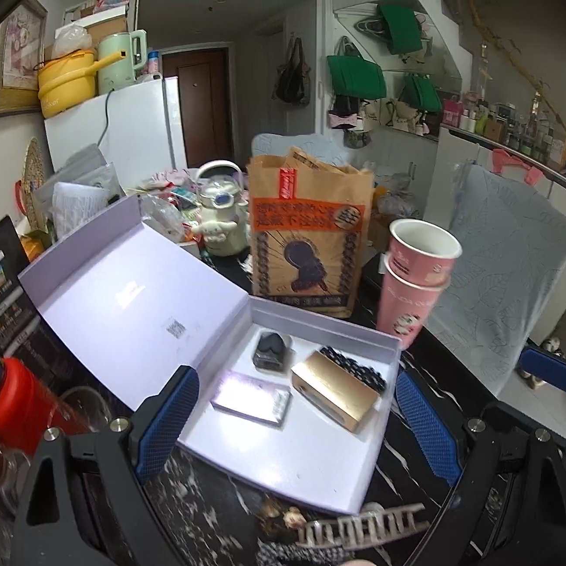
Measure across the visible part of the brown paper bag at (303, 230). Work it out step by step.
True size ≈ 14.6 cm
Edge pixels: (249, 222), (363, 240)
Size in the image = √((363 − 249)² + (240 − 222)²) = 115 px
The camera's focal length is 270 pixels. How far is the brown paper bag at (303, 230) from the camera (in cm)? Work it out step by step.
Distance from the camera = focal length × true size ÷ size in the image = 270 × 14.6 ÷ 115 = 34.3 cm
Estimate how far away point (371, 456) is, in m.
0.23
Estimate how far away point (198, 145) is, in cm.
312.9
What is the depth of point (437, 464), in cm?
6.5
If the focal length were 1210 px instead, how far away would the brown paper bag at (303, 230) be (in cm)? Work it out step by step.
Distance from the camera = focal length × true size ÷ size in the image = 1210 × 14.6 ÷ 115 = 153.6 cm
